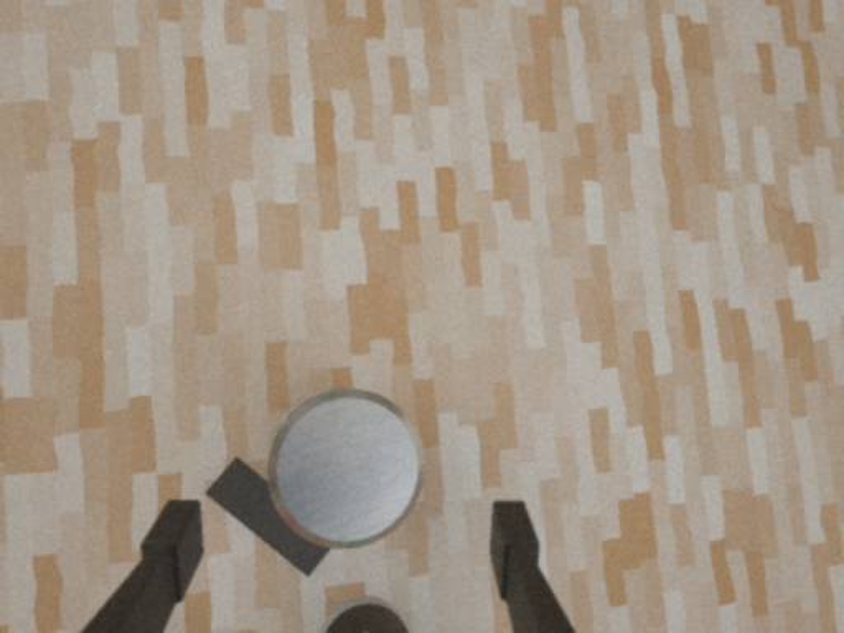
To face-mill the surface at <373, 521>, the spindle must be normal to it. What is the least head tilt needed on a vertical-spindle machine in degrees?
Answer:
0
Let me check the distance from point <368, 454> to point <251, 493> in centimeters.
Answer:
13
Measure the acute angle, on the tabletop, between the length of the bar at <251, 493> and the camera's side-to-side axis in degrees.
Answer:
40
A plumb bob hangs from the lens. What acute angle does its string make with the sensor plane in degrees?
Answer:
77
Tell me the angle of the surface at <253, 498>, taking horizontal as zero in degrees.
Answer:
0
